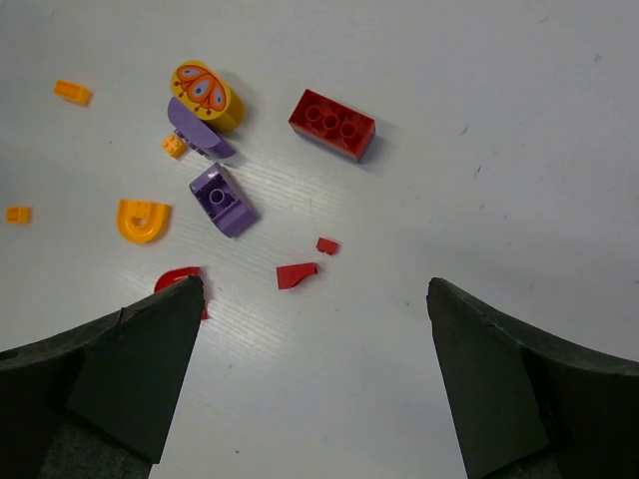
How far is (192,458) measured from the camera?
336 mm

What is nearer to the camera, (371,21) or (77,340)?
(77,340)

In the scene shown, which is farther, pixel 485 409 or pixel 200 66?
pixel 200 66

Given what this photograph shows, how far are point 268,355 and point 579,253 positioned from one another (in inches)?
10.41

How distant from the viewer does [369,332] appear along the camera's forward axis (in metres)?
0.323

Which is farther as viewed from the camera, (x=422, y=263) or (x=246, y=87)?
(x=246, y=87)

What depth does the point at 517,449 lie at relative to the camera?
7.9 cm

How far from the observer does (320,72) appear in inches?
13.89

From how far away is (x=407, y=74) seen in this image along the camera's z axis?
340mm

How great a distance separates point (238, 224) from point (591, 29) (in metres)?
0.334

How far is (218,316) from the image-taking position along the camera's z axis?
34.5 cm

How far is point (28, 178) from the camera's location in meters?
0.393

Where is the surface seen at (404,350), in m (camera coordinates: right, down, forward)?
(0.063, 0.092, 0.317)

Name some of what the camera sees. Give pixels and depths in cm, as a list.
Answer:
- orange arch [141,220]: 36.2 cm
- red brick [331,124]: 32.6 cm

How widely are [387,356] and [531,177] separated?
186 mm

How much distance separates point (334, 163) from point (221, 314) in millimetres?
166

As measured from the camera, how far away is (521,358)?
7.6cm

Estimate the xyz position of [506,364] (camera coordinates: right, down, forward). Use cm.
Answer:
(3.8, 2.7, 8.3)
